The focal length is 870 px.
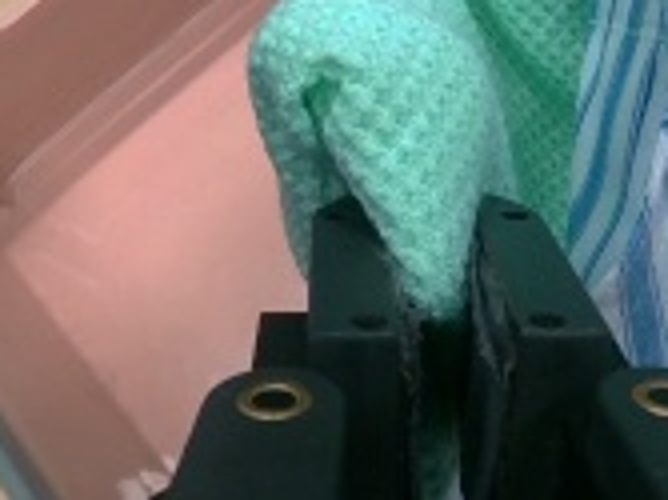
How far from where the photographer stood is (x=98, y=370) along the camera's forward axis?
28.4 centimetres

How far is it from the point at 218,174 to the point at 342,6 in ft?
0.683

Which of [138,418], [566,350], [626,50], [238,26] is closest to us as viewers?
[566,350]

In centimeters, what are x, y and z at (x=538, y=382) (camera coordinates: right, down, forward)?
(1.9, 1.2, 7.8)

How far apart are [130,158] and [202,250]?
0.048 metres

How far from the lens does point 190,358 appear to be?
0.915 ft

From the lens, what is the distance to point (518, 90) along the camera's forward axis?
0.136 metres

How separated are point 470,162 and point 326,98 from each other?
0.062 feet

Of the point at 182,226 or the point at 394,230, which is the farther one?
the point at 182,226

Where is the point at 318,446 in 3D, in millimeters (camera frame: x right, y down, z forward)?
(-1, 16, 69)

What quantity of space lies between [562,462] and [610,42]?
0.204 feet

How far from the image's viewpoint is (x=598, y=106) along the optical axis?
0.119 metres

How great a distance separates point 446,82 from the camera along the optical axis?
99mm

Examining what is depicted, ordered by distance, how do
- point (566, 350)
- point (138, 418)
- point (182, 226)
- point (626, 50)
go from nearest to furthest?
point (566, 350) → point (626, 50) → point (138, 418) → point (182, 226)

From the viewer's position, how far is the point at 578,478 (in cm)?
7.8

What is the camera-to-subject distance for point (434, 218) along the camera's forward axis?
0.314 ft

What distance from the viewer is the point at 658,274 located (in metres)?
0.108

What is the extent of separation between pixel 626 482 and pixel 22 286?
10.30 inches

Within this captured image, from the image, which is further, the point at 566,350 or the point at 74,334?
the point at 74,334

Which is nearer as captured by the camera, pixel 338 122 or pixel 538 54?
pixel 338 122

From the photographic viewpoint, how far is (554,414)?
0.079 meters

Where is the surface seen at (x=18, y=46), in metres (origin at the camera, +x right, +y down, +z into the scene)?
(-0.104, -0.067, 0.291)

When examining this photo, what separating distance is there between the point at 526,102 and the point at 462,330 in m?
0.051
